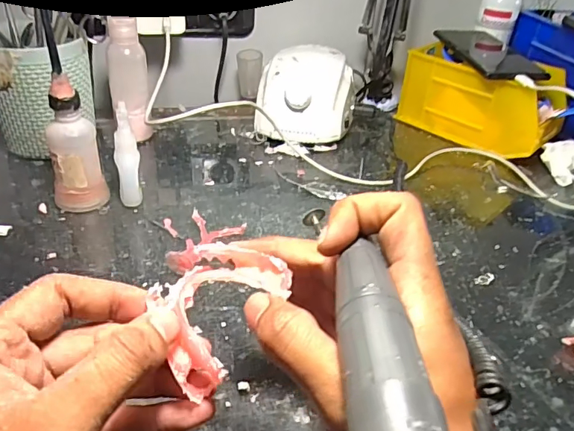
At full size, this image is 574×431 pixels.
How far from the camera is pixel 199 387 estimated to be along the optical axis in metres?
0.21

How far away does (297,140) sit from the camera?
0.52 m

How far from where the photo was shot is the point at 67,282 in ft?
0.68

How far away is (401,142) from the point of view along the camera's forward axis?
22.37 inches

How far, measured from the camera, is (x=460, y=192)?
0.48 metres

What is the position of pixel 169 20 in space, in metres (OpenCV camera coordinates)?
(-0.121, -0.201, 0.499)

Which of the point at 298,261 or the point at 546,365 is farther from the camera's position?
the point at 546,365

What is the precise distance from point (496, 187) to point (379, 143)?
13.4 centimetres

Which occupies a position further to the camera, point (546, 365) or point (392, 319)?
point (546, 365)

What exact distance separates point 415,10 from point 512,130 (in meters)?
0.22

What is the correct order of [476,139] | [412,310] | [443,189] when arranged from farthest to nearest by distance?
[476,139], [443,189], [412,310]

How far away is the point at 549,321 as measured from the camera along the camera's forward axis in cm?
34.4

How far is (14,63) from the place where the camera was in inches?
15.88

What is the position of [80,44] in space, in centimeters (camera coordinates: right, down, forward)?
(-18.6, -15.4, 43.6)

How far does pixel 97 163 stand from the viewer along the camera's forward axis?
1.316 feet

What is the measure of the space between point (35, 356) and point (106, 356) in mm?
42

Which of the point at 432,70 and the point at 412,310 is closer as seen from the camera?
the point at 412,310

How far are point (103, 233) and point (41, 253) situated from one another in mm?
47

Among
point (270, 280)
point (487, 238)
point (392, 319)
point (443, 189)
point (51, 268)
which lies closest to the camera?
point (392, 319)

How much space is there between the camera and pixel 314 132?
51.5cm

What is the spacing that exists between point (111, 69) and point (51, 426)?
39.3 cm

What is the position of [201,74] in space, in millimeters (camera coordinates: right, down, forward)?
(-107, -176, 603)

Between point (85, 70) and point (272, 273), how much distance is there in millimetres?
334
